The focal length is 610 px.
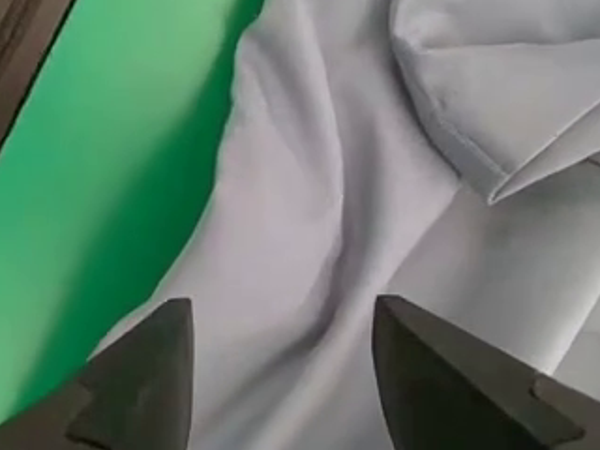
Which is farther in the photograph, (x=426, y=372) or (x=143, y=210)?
(x=143, y=210)

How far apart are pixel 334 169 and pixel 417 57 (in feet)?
0.142

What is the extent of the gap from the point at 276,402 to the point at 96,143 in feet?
0.321

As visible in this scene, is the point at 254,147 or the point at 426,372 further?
the point at 254,147

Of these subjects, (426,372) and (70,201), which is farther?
(70,201)

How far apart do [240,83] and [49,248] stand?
0.072 metres

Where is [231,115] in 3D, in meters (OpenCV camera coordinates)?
(-0.020, -0.031, 0.175)

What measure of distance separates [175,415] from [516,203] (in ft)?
0.562

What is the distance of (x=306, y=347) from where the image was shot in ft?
0.660

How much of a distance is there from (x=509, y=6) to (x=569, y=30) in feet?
0.090

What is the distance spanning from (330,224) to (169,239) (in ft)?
0.168

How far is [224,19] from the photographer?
0.173 m

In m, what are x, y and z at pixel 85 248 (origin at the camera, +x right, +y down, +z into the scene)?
(-0.062, 0.007, 0.171)

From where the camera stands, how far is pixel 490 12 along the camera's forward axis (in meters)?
0.212

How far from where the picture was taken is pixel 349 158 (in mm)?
201

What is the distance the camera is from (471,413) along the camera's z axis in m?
0.077

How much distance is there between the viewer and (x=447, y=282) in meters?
0.217

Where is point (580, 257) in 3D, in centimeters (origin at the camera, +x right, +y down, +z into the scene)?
(9.6, 1.1, 22.3)

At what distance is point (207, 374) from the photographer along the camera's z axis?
0.187 m

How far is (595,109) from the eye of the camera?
212 mm

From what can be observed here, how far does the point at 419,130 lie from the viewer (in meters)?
0.207
